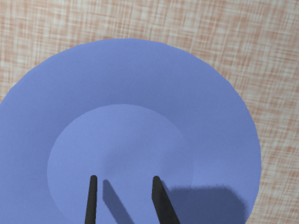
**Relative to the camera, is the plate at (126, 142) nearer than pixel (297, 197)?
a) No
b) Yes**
b

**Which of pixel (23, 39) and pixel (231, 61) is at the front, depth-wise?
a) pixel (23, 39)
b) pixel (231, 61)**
a

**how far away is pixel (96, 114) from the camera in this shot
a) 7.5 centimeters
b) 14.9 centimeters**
b

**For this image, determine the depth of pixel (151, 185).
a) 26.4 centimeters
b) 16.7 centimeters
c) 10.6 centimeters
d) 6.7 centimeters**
b

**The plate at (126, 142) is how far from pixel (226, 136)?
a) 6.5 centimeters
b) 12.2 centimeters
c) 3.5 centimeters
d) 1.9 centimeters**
a

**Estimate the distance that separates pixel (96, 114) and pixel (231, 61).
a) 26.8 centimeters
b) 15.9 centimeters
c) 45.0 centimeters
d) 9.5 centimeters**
d

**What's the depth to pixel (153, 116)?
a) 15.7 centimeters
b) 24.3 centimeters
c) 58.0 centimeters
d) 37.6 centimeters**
a

